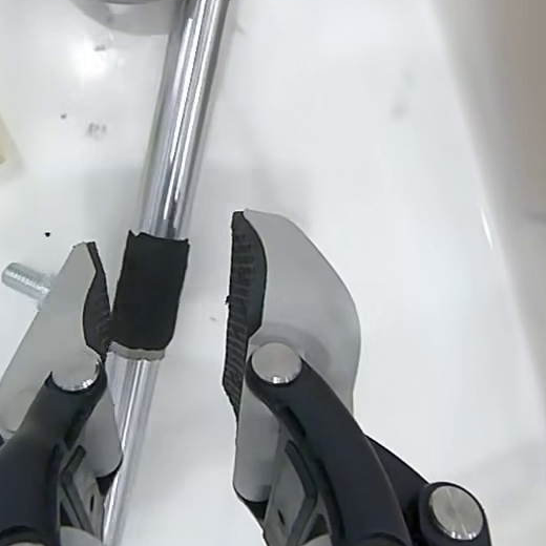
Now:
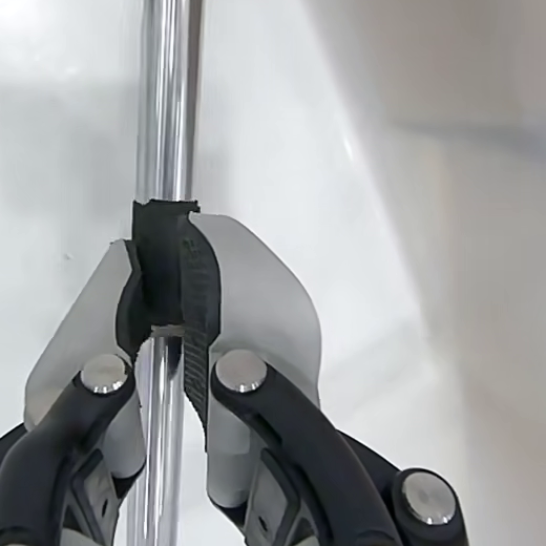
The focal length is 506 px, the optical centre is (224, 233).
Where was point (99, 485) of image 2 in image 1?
on the gripper
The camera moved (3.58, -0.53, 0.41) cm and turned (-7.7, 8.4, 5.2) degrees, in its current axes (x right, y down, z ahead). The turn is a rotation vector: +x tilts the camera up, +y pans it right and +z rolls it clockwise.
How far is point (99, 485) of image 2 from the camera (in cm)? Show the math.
Match in image 1: it moves with the camera, so can't triangulate
Depth by eye ≈ 8.2 cm
